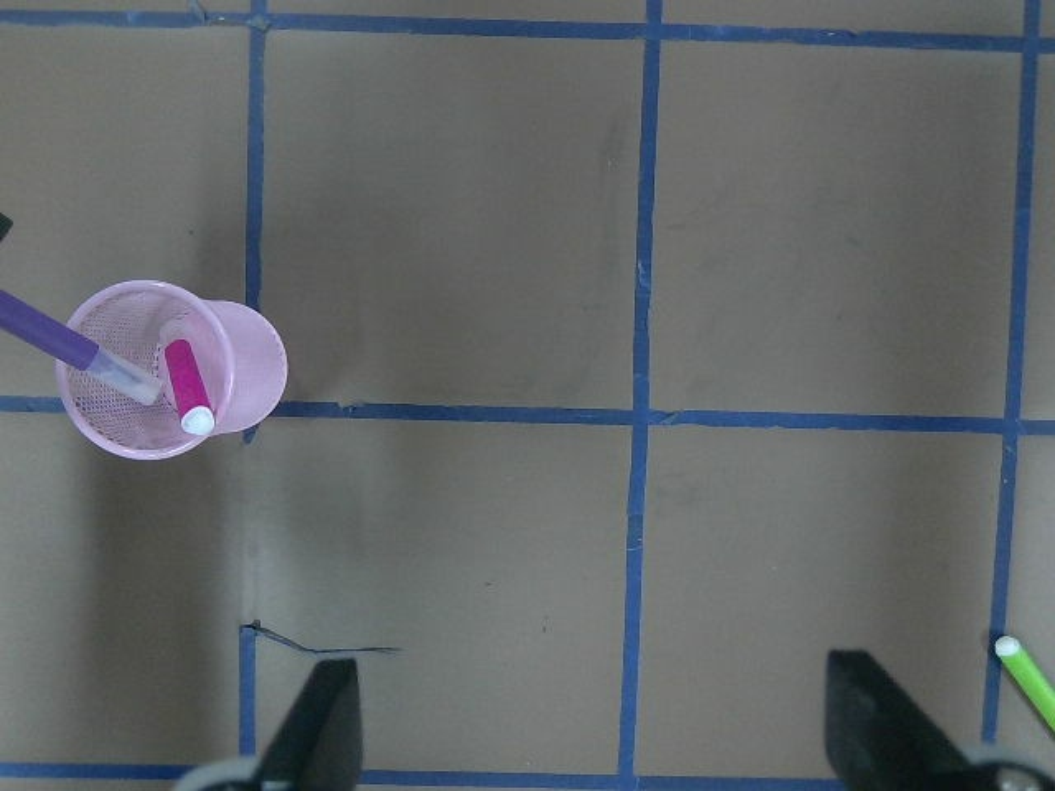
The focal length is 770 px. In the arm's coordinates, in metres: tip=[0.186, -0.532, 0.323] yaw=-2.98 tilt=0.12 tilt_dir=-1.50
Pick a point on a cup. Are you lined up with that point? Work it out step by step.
Cup: at (231, 355)
Where the gripper would land: (547, 490)
Offset right in the image ≈ -0.160 m
Offset up in the image ≈ 0.084 m
Image right, in the arm's axes = (cos(yaw), sin(yaw)) = (cos(-2.98), sin(-2.98)) = (-0.987, -0.161)
Image up, in the arm's axes = (-sin(yaw), cos(yaw)) = (0.161, -0.987)
Move = offset right × image right + offset up × image up = -0.160 × (-0.987, -0.161) + 0.084 × (0.161, -0.987) = (0.171, -0.057) m
Goal = tip + move = (0.186, -0.532) + (0.171, -0.057) = (0.357, -0.589) m
Distance to move = √(0.171² + (-0.057)²) = 0.180 m
Lined up (within 0.02 m)? 0.180 ≥ 0.02, so no
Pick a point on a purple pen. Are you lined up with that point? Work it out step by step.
Purple pen: at (75, 346)
Where the gripper would land: (547, 490)
Offset right in the image ≈ -0.214 m
Offset up in the image ≈ 0.087 m
Image right, in the arm's axes = (cos(yaw), sin(yaw)) = (cos(-2.98), sin(-2.98)) = (-0.987, -0.161)
Image up, in the arm's axes = (-sin(yaw), cos(yaw)) = (0.161, -0.987)
Move = offset right × image right + offset up × image up = -0.214 × (-0.987, -0.161) + 0.087 × (0.161, -0.987) = (0.225, -0.051) m
Goal = tip + move = (0.186, -0.532) + (0.225, -0.051) = (0.411, -0.583) m
Distance to move = √(0.225² + (-0.051)²) = 0.231 m
Lined up (within 0.02 m)? 0.231 ≥ 0.02, so no
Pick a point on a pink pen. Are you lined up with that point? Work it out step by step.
Pink pen: at (187, 388)
Where the gripper would land: (547, 490)
Offset right in the image ≈ -0.180 m
Offset up in the image ≈ 0.068 m
Image right, in the arm's axes = (cos(yaw), sin(yaw)) = (cos(-2.98), sin(-2.98)) = (-0.987, -0.161)
Image up, in the arm's axes = (-sin(yaw), cos(yaw)) = (0.161, -0.987)
Move = offset right × image right + offset up × image up = -0.180 × (-0.987, -0.161) + 0.068 × (0.161, -0.987) = (0.189, -0.038) m
Goal = tip + move = (0.186, -0.532) + (0.189, -0.038) = (0.375, -0.570) m
Distance to move = √(0.189² + (-0.038)²) = 0.193 m
Lined up (within 0.02 m)? 0.193 ≥ 0.02, so no
